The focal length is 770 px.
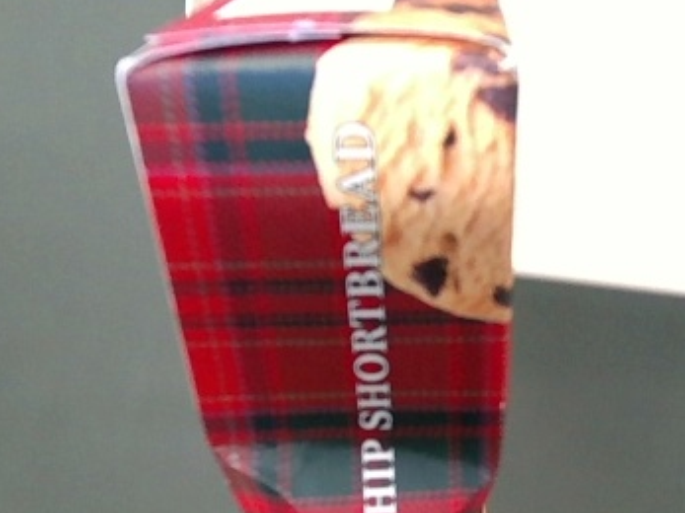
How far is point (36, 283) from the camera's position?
0.461 metres

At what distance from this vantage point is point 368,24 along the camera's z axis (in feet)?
0.260

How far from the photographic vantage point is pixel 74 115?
44.1cm

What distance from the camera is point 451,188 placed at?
80mm

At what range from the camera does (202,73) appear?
3.20 inches

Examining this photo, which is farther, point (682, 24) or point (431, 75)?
point (682, 24)

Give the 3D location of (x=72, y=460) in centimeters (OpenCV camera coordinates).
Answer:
(-16.4, 12.6, 48.0)

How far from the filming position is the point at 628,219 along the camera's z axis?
1.361ft

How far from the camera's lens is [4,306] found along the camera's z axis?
1.529 ft

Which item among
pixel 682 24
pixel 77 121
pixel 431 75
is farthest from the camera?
pixel 77 121

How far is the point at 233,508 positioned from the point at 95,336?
13.3cm

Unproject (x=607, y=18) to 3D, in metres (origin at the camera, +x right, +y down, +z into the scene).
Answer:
(0.139, -0.124, 0.399)

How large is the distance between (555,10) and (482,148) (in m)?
0.358

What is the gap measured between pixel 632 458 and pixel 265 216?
1.372 feet

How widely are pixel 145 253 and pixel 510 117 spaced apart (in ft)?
1.289

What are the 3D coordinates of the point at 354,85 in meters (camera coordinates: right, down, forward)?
(0.001, -0.017, 0.078)

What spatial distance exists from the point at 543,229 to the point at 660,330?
9.1 centimetres

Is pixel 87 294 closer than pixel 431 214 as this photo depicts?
No

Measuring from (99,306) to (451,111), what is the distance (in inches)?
16.26

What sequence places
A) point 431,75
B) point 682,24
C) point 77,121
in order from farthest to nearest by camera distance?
1. point 77,121
2. point 682,24
3. point 431,75

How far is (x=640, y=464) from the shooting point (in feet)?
1.438

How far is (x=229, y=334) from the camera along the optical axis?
0.091 metres

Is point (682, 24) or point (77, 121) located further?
point (77, 121)
